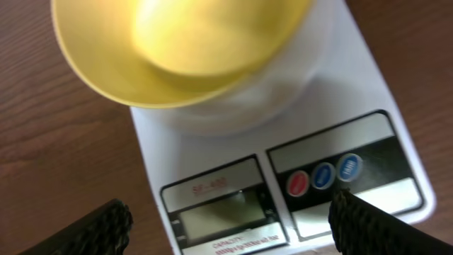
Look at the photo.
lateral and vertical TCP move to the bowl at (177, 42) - left 30 millimeters and up 58 millimeters
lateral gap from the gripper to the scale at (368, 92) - right 77 millimeters
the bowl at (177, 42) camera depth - 137 millimeters
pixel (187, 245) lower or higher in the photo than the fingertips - lower
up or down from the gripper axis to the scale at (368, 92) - up
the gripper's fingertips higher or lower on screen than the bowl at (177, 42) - lower
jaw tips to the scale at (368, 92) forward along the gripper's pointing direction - 50 millimeters
